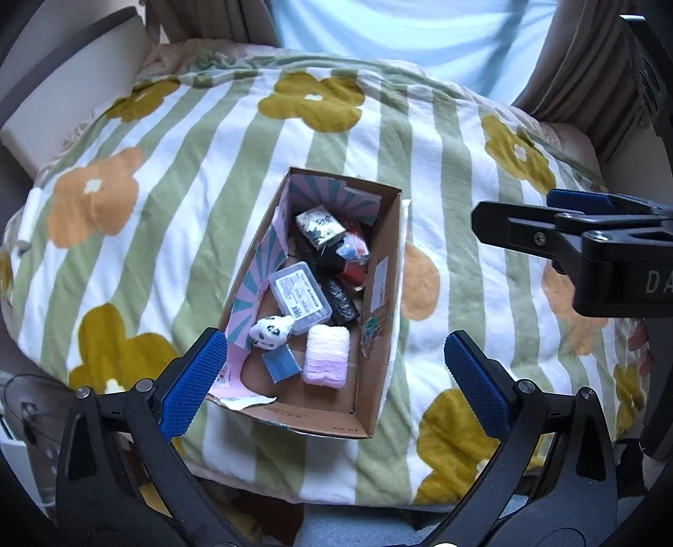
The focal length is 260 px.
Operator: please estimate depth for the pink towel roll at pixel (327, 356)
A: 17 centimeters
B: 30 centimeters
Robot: B
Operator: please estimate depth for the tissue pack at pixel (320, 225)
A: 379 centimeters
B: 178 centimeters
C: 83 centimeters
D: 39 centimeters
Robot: D
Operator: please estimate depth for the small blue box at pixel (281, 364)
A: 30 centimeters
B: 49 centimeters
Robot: A
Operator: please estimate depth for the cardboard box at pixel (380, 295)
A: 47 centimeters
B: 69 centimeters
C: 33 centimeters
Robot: C
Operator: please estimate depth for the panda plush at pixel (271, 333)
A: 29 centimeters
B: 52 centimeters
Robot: A
